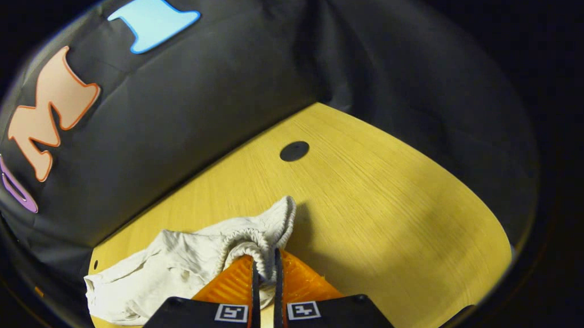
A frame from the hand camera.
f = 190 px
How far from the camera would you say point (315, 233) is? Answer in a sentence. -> From the viewpoint of this photo, point (315, 233) is 20.4 cm away.
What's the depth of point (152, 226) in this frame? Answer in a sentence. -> From the look of it, point (152, 226) is 31.2 cm from the camera.
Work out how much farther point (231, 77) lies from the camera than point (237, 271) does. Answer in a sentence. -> Relative to point (237, 271), point (231, 77) is further back by 23.5 cm.
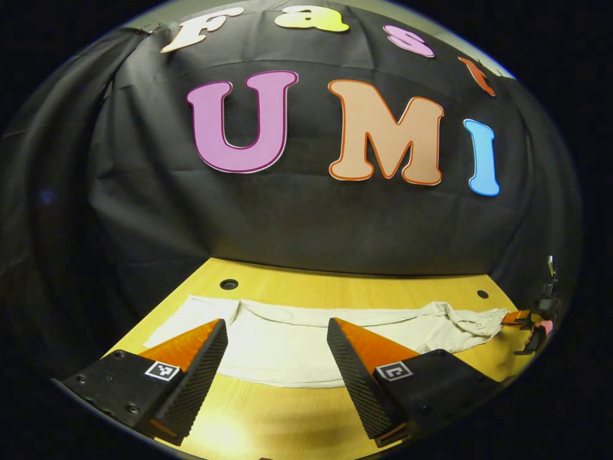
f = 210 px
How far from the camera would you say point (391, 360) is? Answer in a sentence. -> From the viewpoint of this photo, point (391, 360) is 8.1 cm away.
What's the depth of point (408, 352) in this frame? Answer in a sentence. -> From the look of it, point (408, 352) is 8.5 cm from the camera.
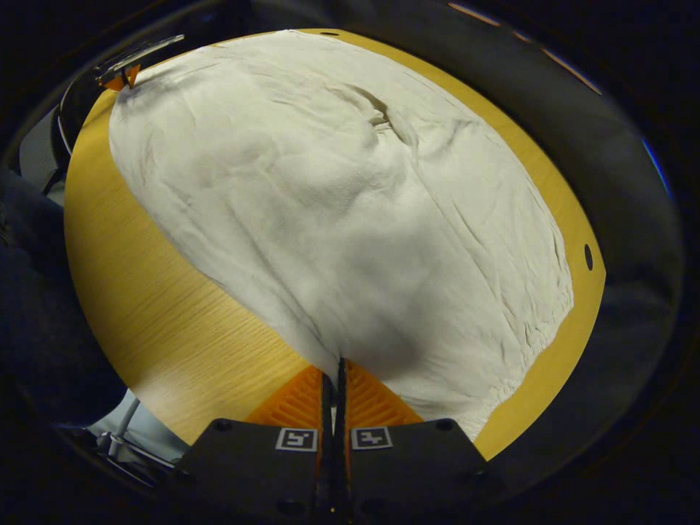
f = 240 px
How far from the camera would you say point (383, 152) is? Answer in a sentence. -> From the viewpoint of this photo, point (383, 152) is 19.5 cm away.
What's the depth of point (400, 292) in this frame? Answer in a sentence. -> From the look of it, point (400, 292) is 16.9 cm from the camera.
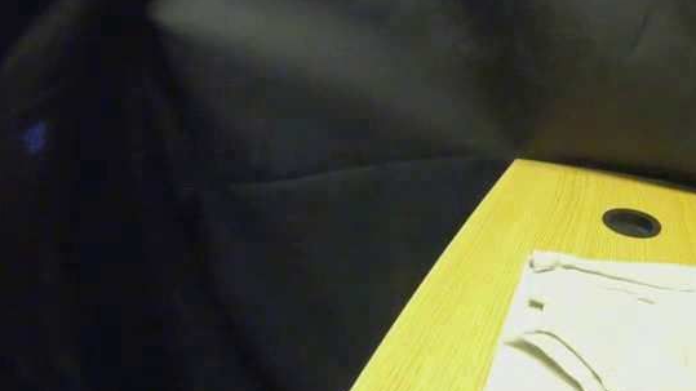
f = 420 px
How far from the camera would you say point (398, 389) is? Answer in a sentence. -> From the viewpoint of this photo, point (398, 389) is 16.7 cm away.
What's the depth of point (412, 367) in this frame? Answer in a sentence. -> From the look of it, point (412, 367) is 17.9 cm from the camera.
